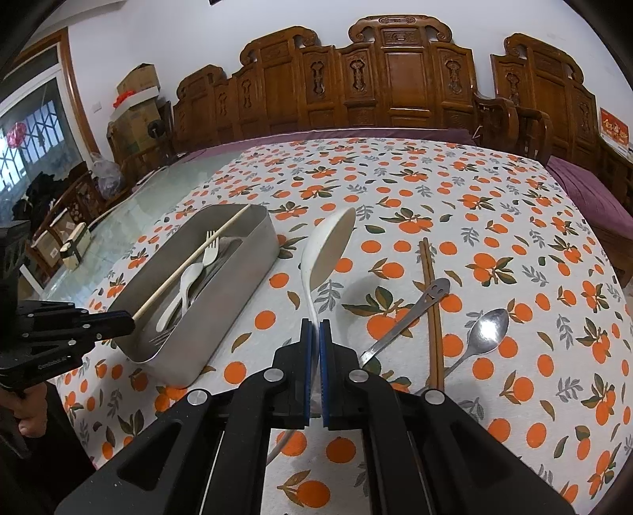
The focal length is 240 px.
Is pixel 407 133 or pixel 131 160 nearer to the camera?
pixel 407 133

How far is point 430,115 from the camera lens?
902 millimetres

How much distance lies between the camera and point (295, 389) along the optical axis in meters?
0.075

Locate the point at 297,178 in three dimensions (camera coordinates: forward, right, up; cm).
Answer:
(43.7, -3.4, 16.8)

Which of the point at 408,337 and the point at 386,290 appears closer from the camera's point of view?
the point at 408,337

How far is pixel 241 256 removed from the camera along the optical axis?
22.1 cm

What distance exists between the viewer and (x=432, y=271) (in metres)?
0.221

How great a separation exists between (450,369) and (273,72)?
1.567 meters

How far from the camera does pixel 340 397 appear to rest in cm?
7.3

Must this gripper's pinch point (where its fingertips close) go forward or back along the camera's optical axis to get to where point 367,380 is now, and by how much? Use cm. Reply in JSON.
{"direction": "back", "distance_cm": 5.3}

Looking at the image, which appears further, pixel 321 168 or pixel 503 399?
pixel 321 168

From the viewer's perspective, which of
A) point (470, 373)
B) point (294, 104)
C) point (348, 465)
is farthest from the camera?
point (294, 104)

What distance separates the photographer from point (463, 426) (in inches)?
1.99

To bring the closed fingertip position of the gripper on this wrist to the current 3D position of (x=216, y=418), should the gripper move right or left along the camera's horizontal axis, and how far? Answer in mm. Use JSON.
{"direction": "left", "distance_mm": 33}

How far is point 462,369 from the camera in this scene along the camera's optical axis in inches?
5.86

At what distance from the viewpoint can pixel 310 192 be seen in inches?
15.05

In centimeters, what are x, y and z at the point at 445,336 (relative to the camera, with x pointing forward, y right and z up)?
(17.3, 10.6, -5.6)

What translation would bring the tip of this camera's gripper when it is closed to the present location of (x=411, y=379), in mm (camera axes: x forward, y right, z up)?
(26, 69, -45)

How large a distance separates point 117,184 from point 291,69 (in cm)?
151.2

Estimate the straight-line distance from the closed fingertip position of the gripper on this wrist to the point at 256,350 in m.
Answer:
0.093

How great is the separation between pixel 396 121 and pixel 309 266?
118.3 centimetres

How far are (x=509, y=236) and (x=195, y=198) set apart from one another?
1.909 feet

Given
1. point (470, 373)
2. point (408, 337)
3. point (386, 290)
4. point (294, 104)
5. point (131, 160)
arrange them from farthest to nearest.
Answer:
point (131, 160), point (294, 104), point (386, 290), point (408, 337), point (470, 373)

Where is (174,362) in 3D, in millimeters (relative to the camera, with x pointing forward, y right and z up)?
(160, -112, -75)

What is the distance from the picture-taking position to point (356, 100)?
1017 millimetres

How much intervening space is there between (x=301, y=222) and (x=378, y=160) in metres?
0.235

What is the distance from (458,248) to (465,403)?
0.545ft
